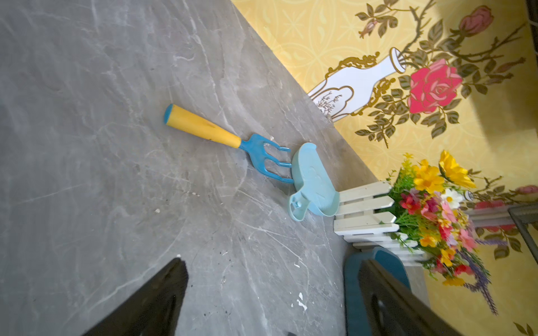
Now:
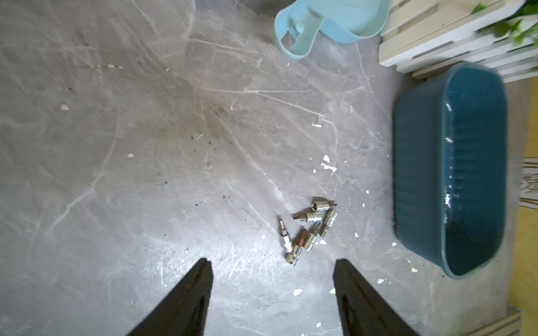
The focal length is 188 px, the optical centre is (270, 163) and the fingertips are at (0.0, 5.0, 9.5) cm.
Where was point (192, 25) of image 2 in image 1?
[241, 183]
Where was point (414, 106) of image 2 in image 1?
[357, 268]
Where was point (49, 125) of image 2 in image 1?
[143, 219]
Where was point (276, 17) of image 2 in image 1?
[291, 196]
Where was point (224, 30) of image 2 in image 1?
[256, 190]
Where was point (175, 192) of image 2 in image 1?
[195, 296]
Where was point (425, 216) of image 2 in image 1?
out of view
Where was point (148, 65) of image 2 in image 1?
[212, 198]
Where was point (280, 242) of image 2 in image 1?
out of view
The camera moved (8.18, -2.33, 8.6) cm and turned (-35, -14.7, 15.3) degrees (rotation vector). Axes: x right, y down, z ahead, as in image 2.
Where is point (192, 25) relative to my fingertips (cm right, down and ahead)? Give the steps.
Match in image 1: (241, 183)
Lens distortion: small
With the camera's turn undone = (241, 183) rotated by (35, 14.7, -15.3) degrees = (280, 61)
Shift in x = 280 - 192 = 88 px
Pixels from centre = 280 - 270 = 10 px
Depth = (focal length * move right - pixels from centre * move ahead) / shift = (188 * 8.18 - 10 * 8.6) / 88 = (1537.84 - 86) / 88 = 1451.84 / 88 = 16.5 cm
Right of the camera ≈ -6.9 cm
Down from the camera ≈ -11.3 cm
From the fingertips = (right, down, depth) - fingertips = (-6.9, -11.3, 16.5) - (0.0, 5.0, 9.5) = (-6.9, -16.3, 7.0) cm
Between the fingers? no
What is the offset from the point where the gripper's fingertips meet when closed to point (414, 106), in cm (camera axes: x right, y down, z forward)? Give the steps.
Match in image 1: (357, 268)
Lens distortion: small, but non-square pixels can throw off triangulation
Estimated depth ≈ 23.4 cm
Right of the camera ≈ 18.0 cm
Down from the camera ≈ -6.7 cm
From the fingertips = (right, down, depth) - fingertips = (18.0, -6.7, 23.4) - (0.0, 5.0, 9.5) = (18.0, -11.7, 13.9) cm
Between the fingers? no
